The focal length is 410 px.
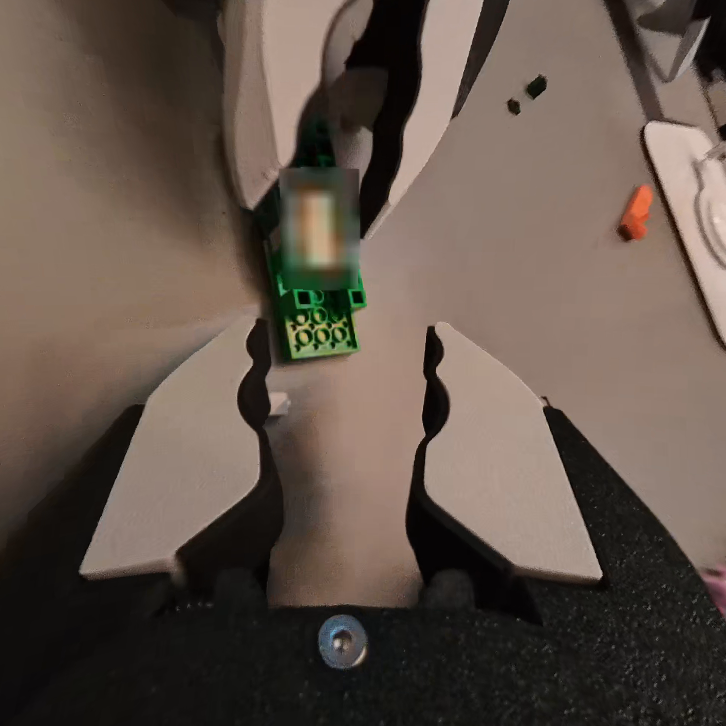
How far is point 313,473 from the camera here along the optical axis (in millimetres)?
156

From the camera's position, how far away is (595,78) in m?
0.361

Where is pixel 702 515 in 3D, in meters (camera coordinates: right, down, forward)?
(0.234, 0.105, 0.299)

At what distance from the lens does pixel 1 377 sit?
4.45 inches

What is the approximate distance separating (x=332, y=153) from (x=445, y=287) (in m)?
0.085

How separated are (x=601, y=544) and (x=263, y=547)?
56 millimetres

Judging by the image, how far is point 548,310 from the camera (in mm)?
256

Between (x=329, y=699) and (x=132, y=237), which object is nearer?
(x=329, y=699)

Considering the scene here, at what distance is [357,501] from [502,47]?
32.0 cm

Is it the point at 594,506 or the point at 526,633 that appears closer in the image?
the point at 526,633

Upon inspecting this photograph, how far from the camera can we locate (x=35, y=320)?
0.393 ft

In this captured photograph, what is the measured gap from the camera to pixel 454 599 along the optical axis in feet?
0.190

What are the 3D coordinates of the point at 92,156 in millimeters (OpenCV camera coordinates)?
(-93, -70, 136)

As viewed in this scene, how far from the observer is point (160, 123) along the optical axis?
0.151 meters

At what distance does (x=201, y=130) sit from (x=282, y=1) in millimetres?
71

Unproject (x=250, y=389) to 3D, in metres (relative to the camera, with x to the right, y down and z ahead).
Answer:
(-0.027, 0.006, 0.098)

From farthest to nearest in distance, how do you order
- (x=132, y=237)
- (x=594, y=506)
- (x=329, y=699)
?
(x=132, y=237) > (x=594, y=506) > (x=329, y=699)

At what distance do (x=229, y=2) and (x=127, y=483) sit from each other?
0.397 feet

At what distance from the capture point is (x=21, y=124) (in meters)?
0.127

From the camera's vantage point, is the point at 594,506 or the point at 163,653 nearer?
the point at 163,653

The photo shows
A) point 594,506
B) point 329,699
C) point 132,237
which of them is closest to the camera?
point 329,699

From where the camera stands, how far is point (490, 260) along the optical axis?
23.7 centimetres

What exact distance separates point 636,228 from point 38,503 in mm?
385
